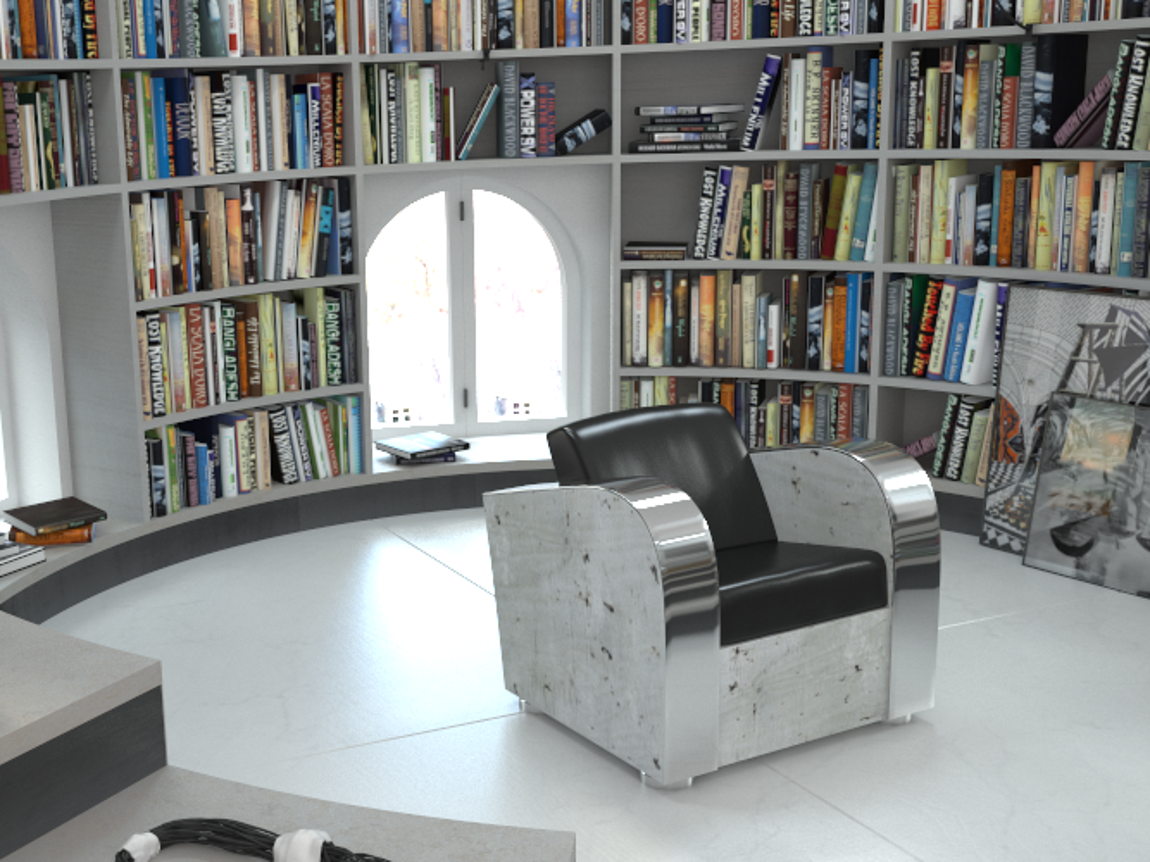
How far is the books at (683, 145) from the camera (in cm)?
555.8
